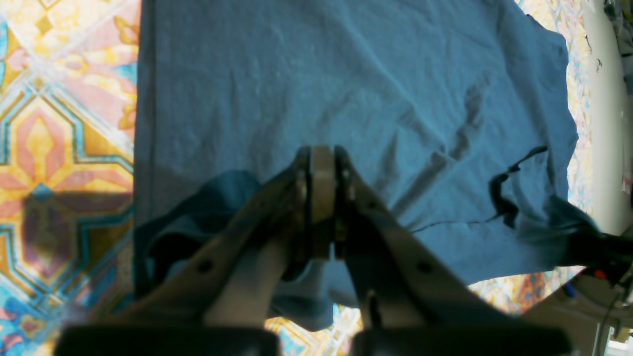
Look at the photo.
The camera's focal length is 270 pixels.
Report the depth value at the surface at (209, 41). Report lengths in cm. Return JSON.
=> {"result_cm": 17.1}
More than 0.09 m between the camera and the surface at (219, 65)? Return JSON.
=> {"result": true}
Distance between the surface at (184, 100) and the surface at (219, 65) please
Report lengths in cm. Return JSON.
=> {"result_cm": 3.3}
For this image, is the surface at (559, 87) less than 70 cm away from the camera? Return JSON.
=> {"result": true}
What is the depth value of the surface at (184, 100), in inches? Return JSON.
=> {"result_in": 6.5}
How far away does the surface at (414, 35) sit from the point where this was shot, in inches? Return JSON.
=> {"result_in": 10.7}
